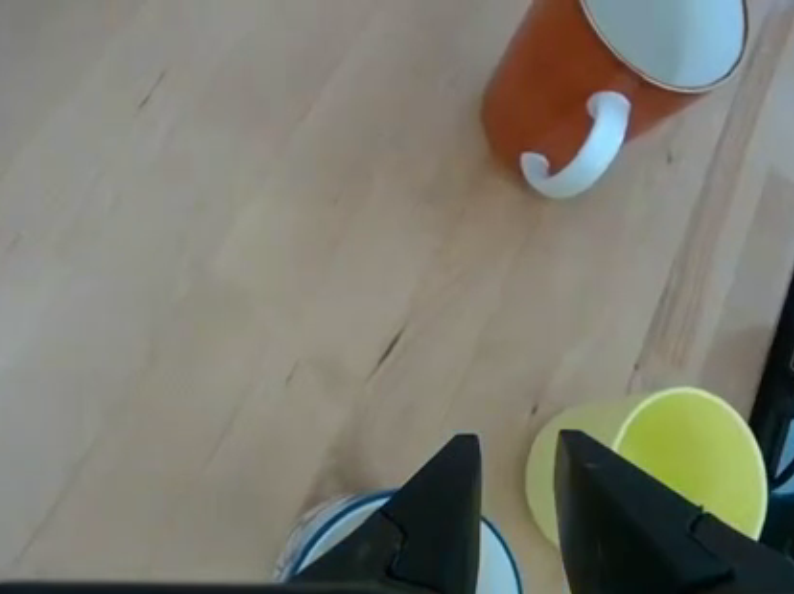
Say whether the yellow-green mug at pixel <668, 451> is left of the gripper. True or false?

false

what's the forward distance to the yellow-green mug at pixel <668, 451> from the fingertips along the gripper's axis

roughly 17.7 cm

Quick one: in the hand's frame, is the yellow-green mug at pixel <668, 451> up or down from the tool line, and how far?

down by 9.7 cm

